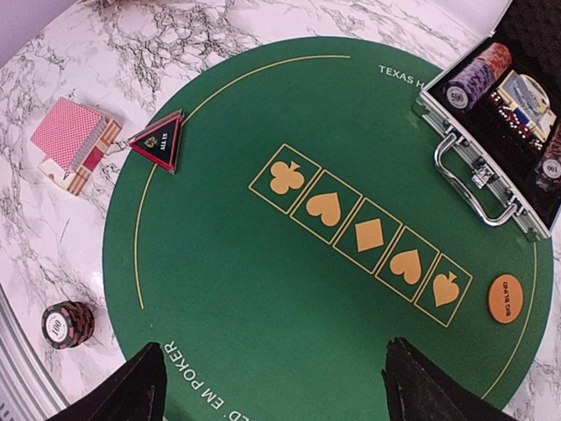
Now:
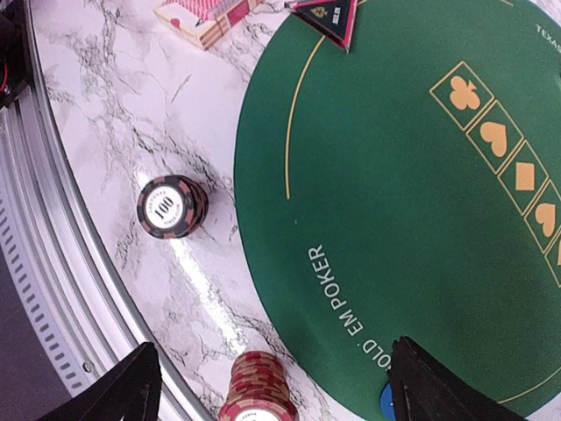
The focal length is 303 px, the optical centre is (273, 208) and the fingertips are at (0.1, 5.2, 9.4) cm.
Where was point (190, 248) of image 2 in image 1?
[89, 352]
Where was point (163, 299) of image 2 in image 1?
[80, 391]
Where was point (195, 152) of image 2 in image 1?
[80, 280]
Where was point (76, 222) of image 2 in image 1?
[17, 338]
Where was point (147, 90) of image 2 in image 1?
[44, 234]
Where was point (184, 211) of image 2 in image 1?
[68, 329]
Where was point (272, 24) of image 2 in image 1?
[119, 162]
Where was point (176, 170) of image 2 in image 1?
[70, 295]
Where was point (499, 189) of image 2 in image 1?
[336, 257]
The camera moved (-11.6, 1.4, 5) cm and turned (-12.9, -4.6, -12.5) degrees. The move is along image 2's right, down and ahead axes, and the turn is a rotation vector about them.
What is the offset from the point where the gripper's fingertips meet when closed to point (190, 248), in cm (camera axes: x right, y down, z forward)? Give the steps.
Same point in image 1: (89, 352)
Lens distortion: too large to triangulate
Estimated depth ~ 21.4 cm
Right of the camera ~ -6.0 cm
Down from the camera ~ 2.9 cm
From the fingertips = (right, down, depth) - fingertips = (-6.0, 2.9, 21.4) - (0.1, 5.2, 9.4) = (-6.1, -2.3, 12.0) cm
Is that point where the fingertips would close? no
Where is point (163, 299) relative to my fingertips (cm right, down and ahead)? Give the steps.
Same point in image 1: (80, 391)
Lens distortion: too large to triangulate
Estimated depth ~ 21.2 cm
Right of the camera ~ -8.3 cm
Down from the camera ~ 6.9 cm
From the fingertips = (right, down, depth) - fingertips = (-8.3, 6.9, 21.2) - (0.1, 5.2, 9.4) = (-8.4, 1.7, 11.8) cm
Is that point where the fingertips would close? no
